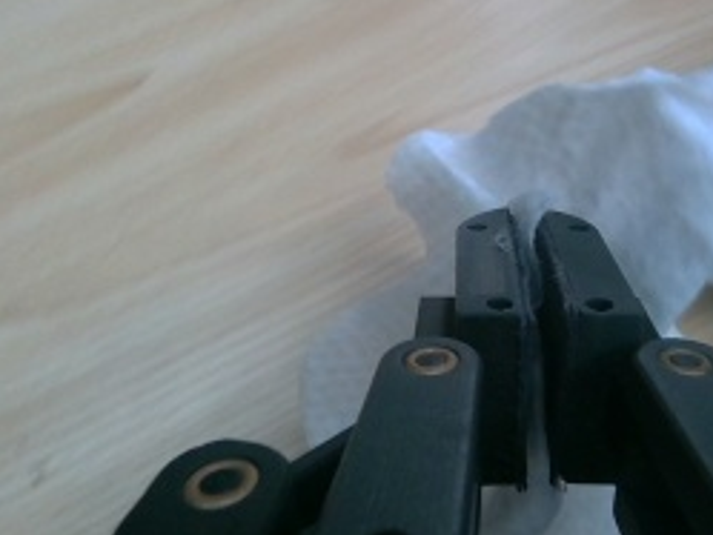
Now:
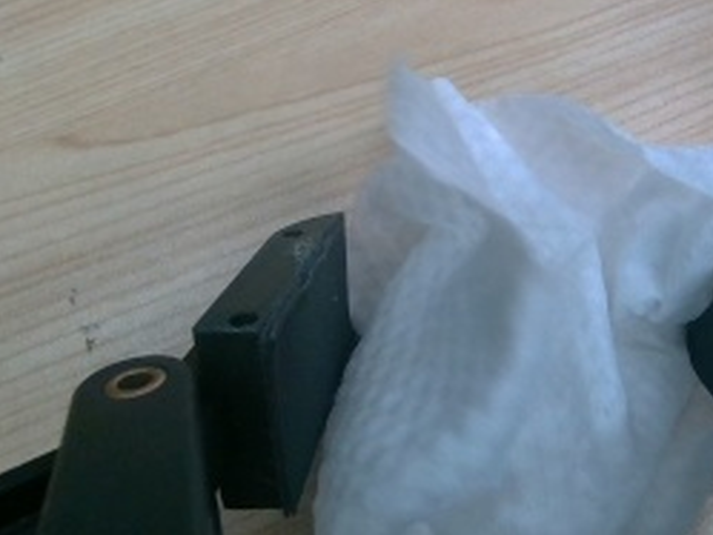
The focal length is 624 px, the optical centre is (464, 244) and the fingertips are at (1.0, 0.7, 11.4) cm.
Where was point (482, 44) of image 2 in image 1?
[338, 195]
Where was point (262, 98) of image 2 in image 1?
[169, 258]
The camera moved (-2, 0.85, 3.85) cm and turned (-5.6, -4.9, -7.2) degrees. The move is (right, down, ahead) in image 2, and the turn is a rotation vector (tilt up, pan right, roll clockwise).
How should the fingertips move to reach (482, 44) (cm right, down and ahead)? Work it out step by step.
Same point in image 1: (338, 195)
Lens distortion: small
Without the rotation = (338, 195) rotated by (5.6, 4.9, 7.2) degrees = (402, 122)
Shift in x = 402 - 482 = -80 px
Pixels from centre = 402 - 464 = -62 px
Depth = (focal length · move right - pixels from centre · move ahead) / shift = (624 · (-2) - (-62) · 3.85) / (-80) = (-1248 - (-238.7)) / (-80) = -1009.3 / (-80) = 12.6 cm
Right of the camera = (x - centre x) · depth / focal length = (482 - 464) · 12.6 / 624 = 0.4 cm
Down from the camera = (y - centre y) · depth / focal length = (44 - 244) · 12.6 / 624 = -4.0 cm
From the fingertips = (right, down, depth) - fingertips = (0.4, -4.0, 12.6) - (1.0, 0.7, 11.4) = (-0.6, -4.7, 1.2) cm
Would closing now pinch that exact spot? no
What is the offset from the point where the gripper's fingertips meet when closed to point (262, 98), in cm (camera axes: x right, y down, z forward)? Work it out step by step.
Same point in image 1: (169, 258)
Lens distortion: small
Without the rotation = (169, 258) rotated by (5.6, 4.9, 7.2) degrees = (235, 165)
Shift in y = 165 - 98 = 67 px
Pixels from centre = 165 - 244 = -79 px
Depth = (focal length · move down - pixels from centre · move ahead) / shift = (624 · 0.85 - (-79) · 3.85) / 67 = (530.4 - (-304.15)) / 67 = 834.55 / 67 = 12.5 cm
Right of the camera = (x - centre x) · depth / focal length = (262 - 464) · 12.5 / 624 = -4.0 cm
Down from the camera = (y - centre y) · depth / focal length = (98 - 244) · 12.5 / 624 = -2.9 cm
From the fingertips = (right, down, depth) - fingertips = (-4.0, -2.9, 12.5) - (1.0, 0.7, 11.4) = (-5.0, -3.6, 1.1) cm
Would closing now pinch that exact spot? no
